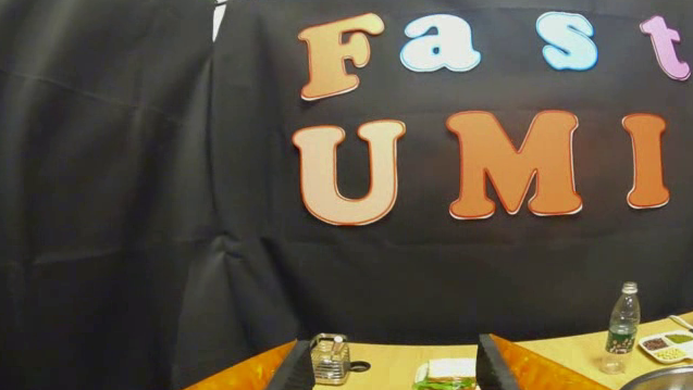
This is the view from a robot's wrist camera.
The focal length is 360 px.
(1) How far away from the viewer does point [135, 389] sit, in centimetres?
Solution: 60.2
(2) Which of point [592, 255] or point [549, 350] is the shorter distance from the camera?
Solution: point [549, 350]
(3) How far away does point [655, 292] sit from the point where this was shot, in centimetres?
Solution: 68.8
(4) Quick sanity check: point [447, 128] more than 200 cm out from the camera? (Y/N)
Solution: N
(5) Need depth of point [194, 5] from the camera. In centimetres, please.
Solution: 92.7
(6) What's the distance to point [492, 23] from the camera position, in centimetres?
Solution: 88.0
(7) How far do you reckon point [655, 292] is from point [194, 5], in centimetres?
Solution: 179.6
